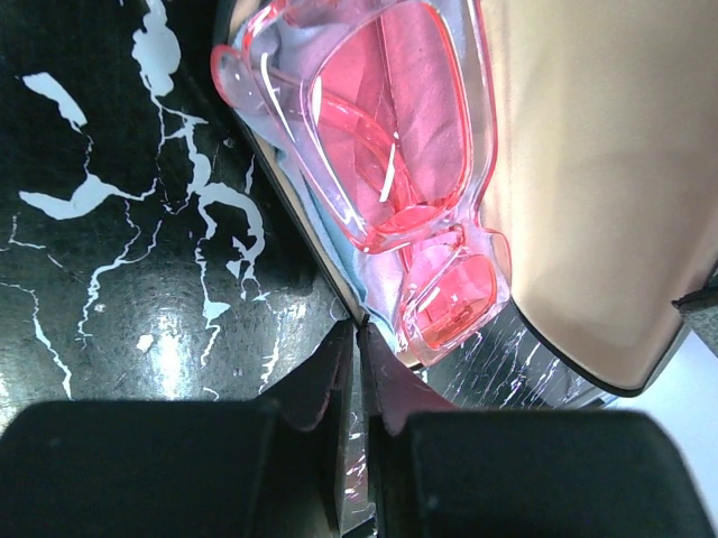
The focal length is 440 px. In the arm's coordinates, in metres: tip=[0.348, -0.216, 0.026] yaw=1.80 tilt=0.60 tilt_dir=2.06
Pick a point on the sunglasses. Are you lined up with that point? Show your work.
Sunglasses: at (388, 191)
Spot straight below the gripper: (341, 314)
Error right in the picture ≈ 0.008 m
Error up in the picture ≈ 0.053 m
Picture right, in the arm's axes = (cos(yaw), sin(yaw)) = (cos(1.80), sin(1.80)) = (-0.227, 0.974)
Picture up, in the arm's axes = (-sin(yaw), cos(yaw)) = (-0.974, -0.227)
Move = error right × picture right + error up × picture up = 0.008 × (-0.227, 0.974) + 0.053 × (-0.974, -0.227) = (-0.053, -0.004) m
New position = tip + move = (0.348, -0.216) + (-0.053, -0.004) = (0.295, -0.220) m
Length of the move = √((-0.053)² + (-0.004)²) = 0.053 m
Lined up (within 0.02 m)? 0.053 ≥ 0.02, so no
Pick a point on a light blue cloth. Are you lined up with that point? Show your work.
Light blue cloth: at (377, 295)
Spot straight below the gripper: (341, 314)
Error right in the picture ≈ 0.005 m
Error up in the picture ≈ 0.019 m
Picture right, in the arm's axes = (cos(yaw), sin(yaw)) = (cos(1.80), sin(1.80)) = (-0.227, 0.974)
Picture up, in the arm's axes = (-sin(yaw), cos(yaw)) = (-0.974, -0.227)
Move = error right × picture right + error up × picture up = 0.005 × (-0.227, 0.974) + 0.019 × (-0.974, -0.227) = (-0.020, 0.001) m
New position = tip + move = (0.348, -0.216) + (-0.020, 0.001) = (0.328, -0.215) m
Length of the move = √((-0.020)² + 0.001²) = 0.02002 m
Lined up (within 0.02 m)? 0.02002 ≥ 0.02, so no
